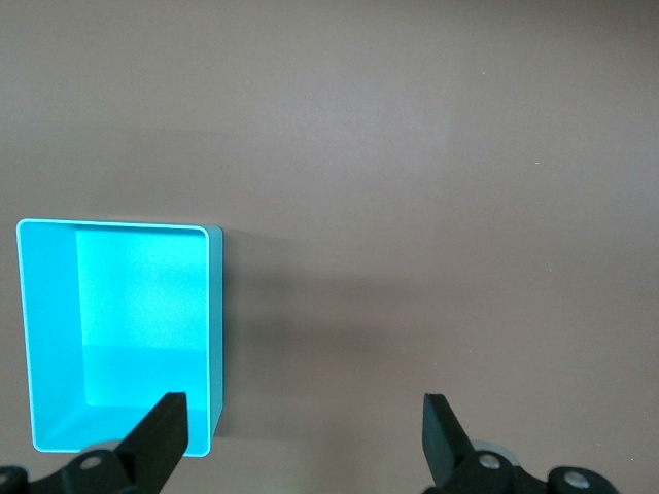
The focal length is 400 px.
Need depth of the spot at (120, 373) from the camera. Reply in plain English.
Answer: From where the picture was taken, the spot at (120, 373) is about 24.8 inches away.
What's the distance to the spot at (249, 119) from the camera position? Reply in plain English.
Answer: From where the picture was taken, the spot at (249, 119) is about 22.5 inches away.
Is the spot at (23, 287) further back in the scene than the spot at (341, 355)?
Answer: Nope.
